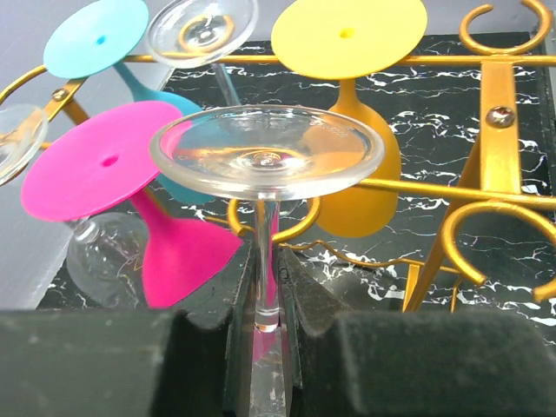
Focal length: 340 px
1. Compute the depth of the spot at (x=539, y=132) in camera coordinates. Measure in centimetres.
49.6 centimetres
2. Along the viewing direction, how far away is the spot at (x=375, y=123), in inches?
8.9 inches
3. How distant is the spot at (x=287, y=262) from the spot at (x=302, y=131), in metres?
0.045 metres
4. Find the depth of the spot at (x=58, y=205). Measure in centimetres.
13.3 centimetres
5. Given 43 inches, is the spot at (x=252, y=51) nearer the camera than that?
Yes
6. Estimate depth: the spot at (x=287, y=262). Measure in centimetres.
11.8 centimetres
